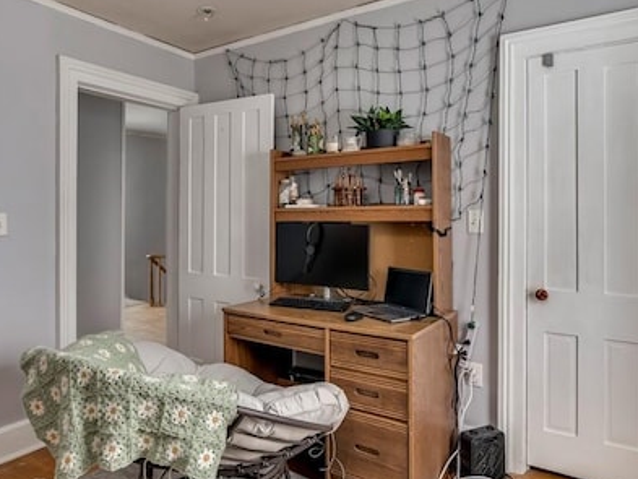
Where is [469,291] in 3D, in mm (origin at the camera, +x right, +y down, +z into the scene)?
(756, 255, 2528)

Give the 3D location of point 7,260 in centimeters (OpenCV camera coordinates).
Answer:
(-161, 11, 249)

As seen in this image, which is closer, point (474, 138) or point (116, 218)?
point (474, 138)

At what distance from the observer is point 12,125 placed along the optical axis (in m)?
2.48

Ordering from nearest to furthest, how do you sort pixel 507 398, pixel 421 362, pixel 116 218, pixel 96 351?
pixel 96 351, pixel 421 362, pixel 507 398, pixel 116 218

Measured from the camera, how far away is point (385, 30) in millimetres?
2705

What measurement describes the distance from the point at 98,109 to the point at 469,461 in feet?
12.7

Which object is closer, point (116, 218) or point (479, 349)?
point (479, 349)

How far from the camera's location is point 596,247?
223 cm

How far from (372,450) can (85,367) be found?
1.23 m

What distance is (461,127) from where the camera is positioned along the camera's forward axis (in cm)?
252

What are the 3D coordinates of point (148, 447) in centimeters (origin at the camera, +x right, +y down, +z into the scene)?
(-50, 61, 147)

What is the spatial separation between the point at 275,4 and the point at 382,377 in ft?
6.82

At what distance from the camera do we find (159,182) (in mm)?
7276

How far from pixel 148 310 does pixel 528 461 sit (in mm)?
5185

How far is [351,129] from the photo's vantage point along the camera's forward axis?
284 centimetres

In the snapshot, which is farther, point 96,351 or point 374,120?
point 374,120

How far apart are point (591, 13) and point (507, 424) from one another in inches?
76.0

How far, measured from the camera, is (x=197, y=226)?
333 cm

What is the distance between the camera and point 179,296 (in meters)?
3.47

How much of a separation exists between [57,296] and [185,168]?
3.83 ft

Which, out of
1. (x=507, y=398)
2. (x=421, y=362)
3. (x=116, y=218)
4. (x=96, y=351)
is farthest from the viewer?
(x=116, y=218)

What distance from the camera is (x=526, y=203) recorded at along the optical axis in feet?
7.74
